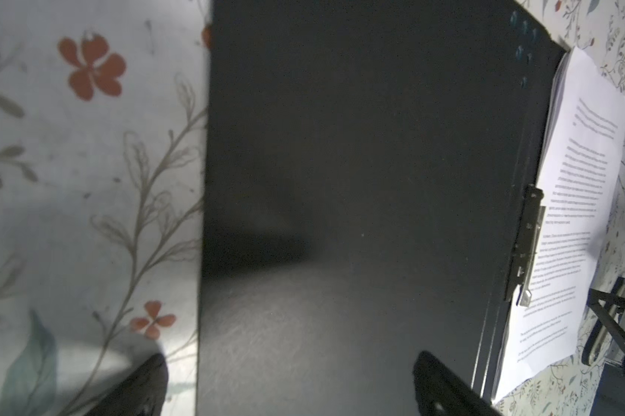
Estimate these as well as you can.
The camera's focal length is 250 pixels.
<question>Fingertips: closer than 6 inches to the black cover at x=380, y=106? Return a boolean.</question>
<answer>true</answer>
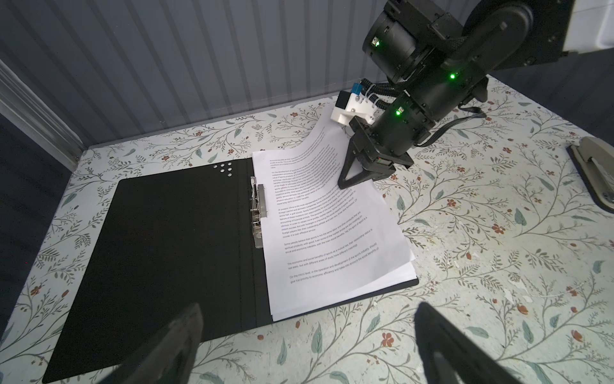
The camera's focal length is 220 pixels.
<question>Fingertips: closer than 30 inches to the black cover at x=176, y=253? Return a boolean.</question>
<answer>true</answer>
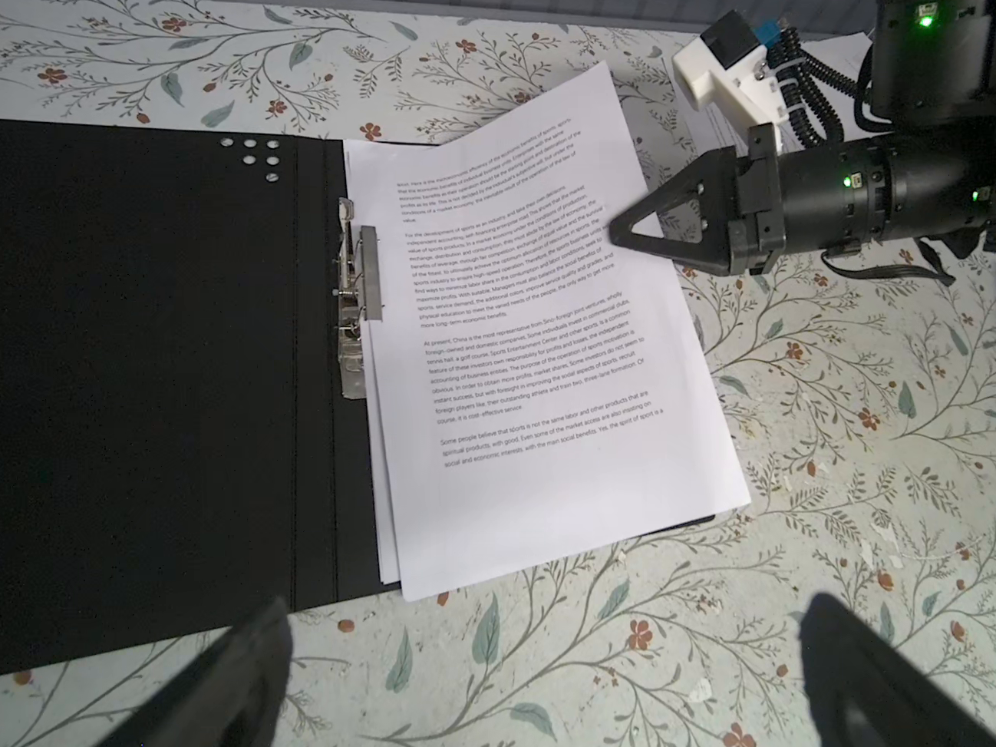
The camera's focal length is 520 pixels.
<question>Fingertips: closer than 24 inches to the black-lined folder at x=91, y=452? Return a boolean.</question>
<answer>true</answer>
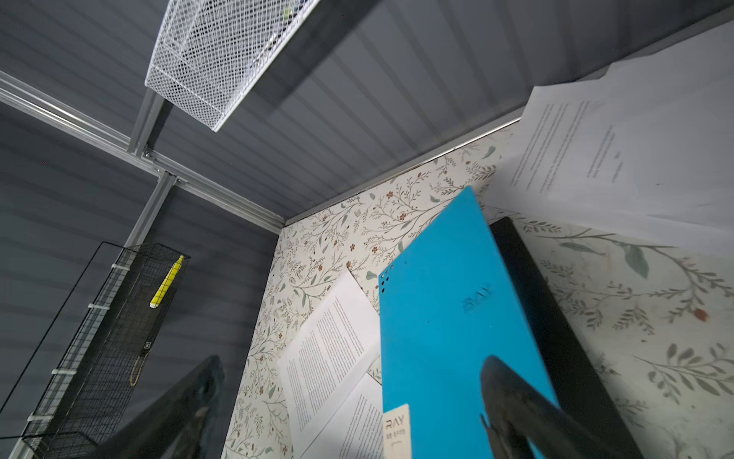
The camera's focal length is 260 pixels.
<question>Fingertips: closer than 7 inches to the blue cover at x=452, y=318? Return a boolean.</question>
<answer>false</answer>
